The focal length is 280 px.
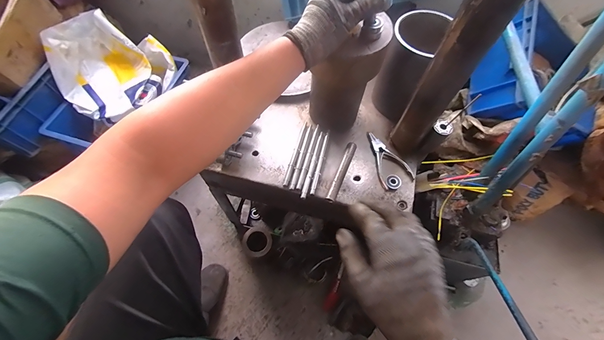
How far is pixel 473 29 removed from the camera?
0.36m

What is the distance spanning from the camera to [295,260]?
0.90 metres

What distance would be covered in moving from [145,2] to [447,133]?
1.26m

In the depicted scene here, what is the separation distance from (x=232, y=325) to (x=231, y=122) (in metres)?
0.72

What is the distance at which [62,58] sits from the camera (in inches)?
31.31

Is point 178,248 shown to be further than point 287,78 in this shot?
Yes

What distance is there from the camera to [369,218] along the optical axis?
305 mm

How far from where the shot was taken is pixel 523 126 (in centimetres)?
49.4

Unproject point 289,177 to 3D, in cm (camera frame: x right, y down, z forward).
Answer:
(-2.5, 1.6, 57.0)

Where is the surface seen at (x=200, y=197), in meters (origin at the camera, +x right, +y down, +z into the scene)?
(-0.369, 0.100, 1.018)

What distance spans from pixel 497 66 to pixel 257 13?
0.85 meters

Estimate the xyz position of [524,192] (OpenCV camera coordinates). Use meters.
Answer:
(0.717, 0.074, 0.897)

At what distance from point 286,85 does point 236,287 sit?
708 mm

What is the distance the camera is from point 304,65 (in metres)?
0.41

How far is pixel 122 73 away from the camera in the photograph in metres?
0.92

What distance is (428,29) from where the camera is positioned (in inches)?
21.57

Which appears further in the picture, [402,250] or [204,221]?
[204,221]

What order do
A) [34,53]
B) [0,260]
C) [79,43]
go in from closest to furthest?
[0,260] < [34,53] < [79,43]

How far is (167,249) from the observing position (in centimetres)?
48.6

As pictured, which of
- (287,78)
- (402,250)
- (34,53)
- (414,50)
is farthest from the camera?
(34,53)

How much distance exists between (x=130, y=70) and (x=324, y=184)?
2.601 feet

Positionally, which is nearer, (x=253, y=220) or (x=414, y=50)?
(x=414, y=50)

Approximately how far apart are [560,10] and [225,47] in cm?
97.8
